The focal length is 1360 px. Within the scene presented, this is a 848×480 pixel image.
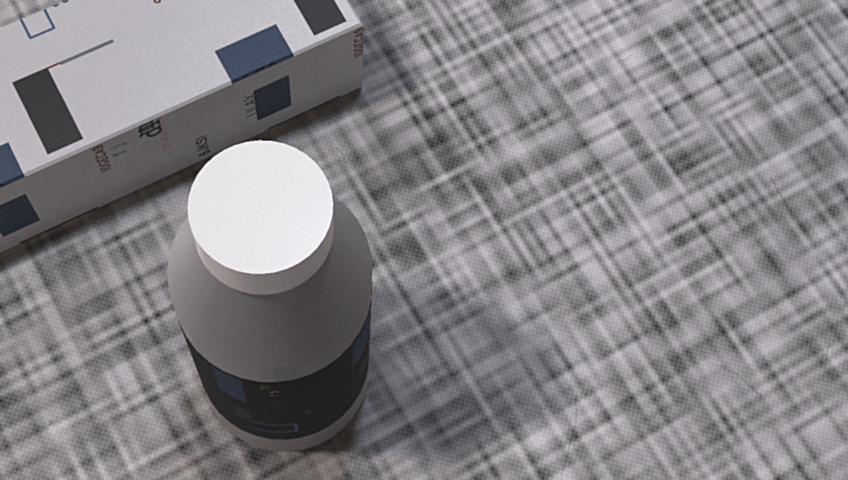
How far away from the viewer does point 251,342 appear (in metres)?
0.30

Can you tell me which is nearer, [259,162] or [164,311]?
[259,162]

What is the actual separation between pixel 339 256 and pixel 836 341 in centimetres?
18.1

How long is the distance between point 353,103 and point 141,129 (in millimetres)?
75

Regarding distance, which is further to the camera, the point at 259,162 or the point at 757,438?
the point at 757,438

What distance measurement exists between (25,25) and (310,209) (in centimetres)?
15.1

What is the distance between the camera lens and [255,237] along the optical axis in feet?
0.92

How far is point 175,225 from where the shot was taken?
0.41 meters

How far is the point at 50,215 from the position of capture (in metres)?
0.40

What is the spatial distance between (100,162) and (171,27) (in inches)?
1.73

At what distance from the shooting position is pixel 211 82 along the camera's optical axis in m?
0.39

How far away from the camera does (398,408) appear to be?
39.6 cm

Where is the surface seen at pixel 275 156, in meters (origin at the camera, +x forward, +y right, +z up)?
(0.287, -0.031, 0.018)

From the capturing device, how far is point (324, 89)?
0.42 m

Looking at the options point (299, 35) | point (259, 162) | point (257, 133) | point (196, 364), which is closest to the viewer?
point (259, 162)

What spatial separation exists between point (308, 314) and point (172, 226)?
4.91 inches

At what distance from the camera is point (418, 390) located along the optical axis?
398mm

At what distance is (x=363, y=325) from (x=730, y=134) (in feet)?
0.54

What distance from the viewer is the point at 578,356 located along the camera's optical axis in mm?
405

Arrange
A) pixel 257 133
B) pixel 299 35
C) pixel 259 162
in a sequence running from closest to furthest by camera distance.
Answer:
pixel 259 162, pixel 299 35, pixel 257 133

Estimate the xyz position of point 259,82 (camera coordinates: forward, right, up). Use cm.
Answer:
(39.6, -4.8, 4.6)

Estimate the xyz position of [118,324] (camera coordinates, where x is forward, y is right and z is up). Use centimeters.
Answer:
(40.1, -9.0, -2.5)
